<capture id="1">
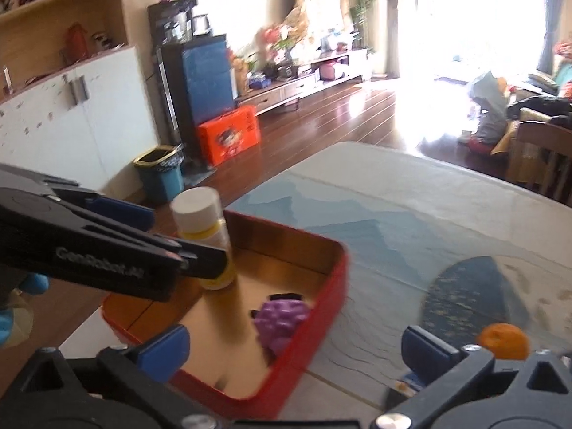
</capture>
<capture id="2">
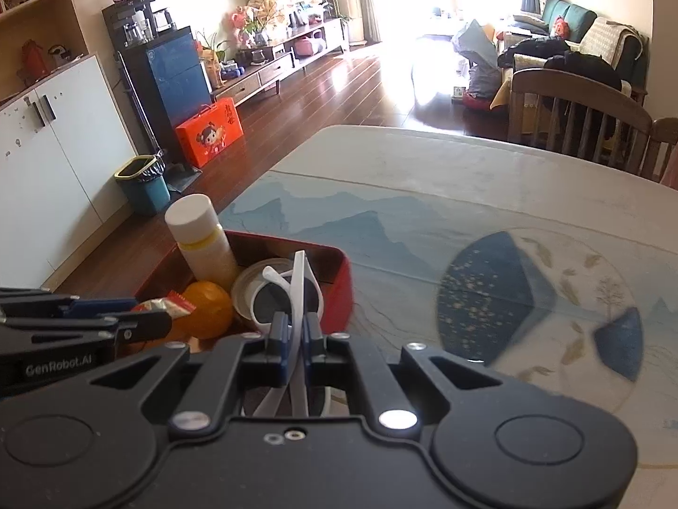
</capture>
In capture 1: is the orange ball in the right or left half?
Right.

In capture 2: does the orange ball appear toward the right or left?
Left.

